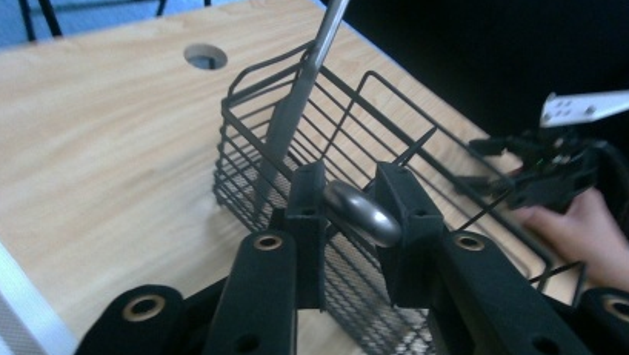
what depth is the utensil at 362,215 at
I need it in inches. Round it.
About 3 in

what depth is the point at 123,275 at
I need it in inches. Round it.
About 9 in

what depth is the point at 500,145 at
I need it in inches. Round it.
About 16 in

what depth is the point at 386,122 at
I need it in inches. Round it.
About 9 in

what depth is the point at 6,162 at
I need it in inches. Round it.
About 10 in

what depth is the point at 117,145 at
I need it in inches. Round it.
About 12 in

